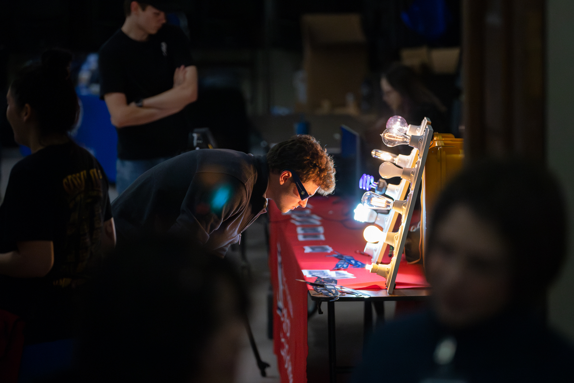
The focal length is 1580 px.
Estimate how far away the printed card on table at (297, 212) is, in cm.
656.1
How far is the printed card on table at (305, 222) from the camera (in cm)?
626.6
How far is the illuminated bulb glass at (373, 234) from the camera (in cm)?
540.3
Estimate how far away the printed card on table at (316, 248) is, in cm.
575.3
